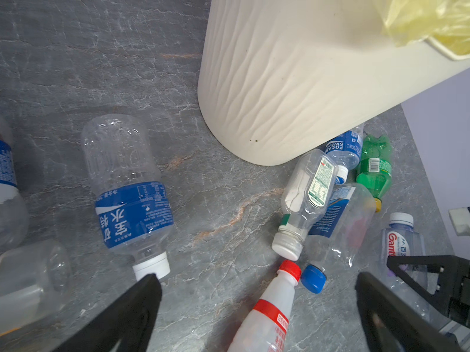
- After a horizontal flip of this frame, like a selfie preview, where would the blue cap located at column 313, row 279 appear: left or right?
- left
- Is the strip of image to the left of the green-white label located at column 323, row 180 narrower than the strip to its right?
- no
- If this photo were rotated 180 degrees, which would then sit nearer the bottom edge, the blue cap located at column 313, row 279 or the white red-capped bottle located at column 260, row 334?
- the blue cap
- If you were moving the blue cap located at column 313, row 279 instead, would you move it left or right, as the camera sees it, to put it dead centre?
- left
